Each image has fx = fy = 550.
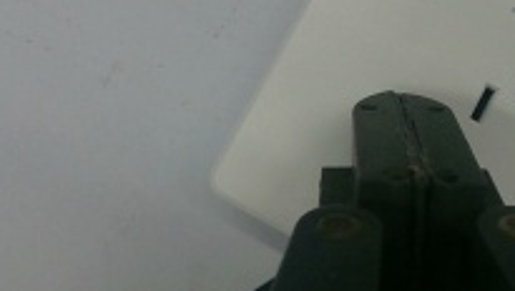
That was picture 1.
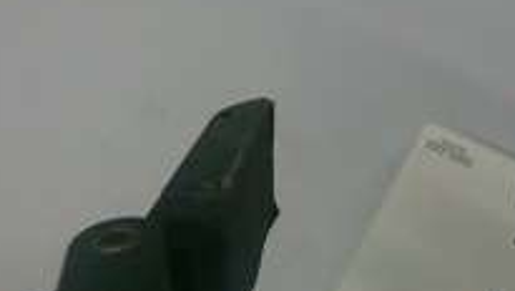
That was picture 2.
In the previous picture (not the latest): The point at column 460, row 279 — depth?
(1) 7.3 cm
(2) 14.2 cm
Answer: 1
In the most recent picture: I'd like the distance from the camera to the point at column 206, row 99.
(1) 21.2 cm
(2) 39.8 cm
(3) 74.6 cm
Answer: 1
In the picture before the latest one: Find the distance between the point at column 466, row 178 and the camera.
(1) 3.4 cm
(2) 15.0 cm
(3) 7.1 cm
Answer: 3
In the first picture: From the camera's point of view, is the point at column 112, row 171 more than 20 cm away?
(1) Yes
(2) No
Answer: 2
